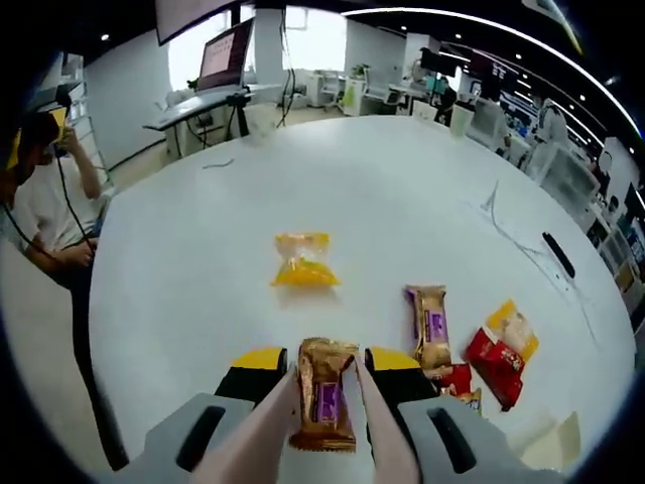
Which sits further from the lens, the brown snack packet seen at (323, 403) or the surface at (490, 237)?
the surface at (490, 237)
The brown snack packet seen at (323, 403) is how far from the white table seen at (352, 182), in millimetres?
approximately 388 mm
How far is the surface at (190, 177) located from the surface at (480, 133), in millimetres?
approximately 2013 mm
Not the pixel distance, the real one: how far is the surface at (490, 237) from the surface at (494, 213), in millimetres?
approximately 126 mm
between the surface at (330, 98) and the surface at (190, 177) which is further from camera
the surface at (330, 98)
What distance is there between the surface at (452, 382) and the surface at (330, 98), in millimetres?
approximately 4707 mm
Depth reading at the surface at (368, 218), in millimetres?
approximately 321 mm
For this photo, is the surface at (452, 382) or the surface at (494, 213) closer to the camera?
the surface at (452, 382)
